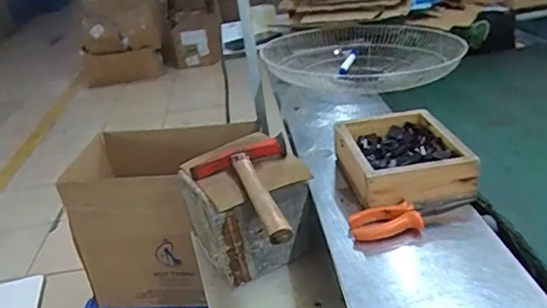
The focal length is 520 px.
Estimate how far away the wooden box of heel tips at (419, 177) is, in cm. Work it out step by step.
Edge pixels: (337, 160), (479, 160)
Physical span: about 20.4 cm
Span in the image = 479 - 337 = 142 px
Depth = focal length * physical span / span in the image = 520 * 20.4 / 142 = 74.7 cm
